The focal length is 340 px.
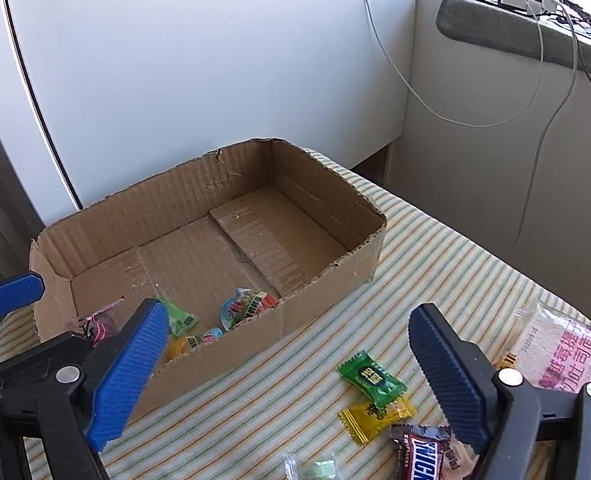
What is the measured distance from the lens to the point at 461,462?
0.551 ft

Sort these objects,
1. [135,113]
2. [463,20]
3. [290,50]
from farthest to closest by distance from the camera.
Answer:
[463,20]
[290,50]
[135,113]

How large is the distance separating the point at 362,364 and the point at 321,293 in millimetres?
60

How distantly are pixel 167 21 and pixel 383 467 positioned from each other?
38.9 centimetres

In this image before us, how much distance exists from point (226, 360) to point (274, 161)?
210mm

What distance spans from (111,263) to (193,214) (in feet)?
0.31

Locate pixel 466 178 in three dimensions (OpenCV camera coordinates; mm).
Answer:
(342, -118, 613)

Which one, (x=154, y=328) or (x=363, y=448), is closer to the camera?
(x=154, y=328)

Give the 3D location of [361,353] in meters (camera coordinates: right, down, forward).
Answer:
(0.048, 0.082, 0.234)

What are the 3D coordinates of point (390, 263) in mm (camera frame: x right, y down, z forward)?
(84, 21, 295)

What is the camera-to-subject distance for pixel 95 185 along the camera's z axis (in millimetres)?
285

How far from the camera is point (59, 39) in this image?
0.613 ft

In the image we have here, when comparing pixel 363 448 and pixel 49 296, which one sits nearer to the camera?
pixel 363 448

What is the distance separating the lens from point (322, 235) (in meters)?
0.32

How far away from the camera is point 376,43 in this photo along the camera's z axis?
47.2 centimetres

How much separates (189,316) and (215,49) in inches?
10.10

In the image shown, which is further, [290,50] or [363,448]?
[290,50]

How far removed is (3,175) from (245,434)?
0.39 m

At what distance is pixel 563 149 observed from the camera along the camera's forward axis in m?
0.43

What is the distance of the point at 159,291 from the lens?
271 mm

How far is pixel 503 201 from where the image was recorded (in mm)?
568

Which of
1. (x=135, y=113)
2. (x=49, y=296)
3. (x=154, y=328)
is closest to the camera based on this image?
(x=154, y=328)

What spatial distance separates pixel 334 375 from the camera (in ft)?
0.74
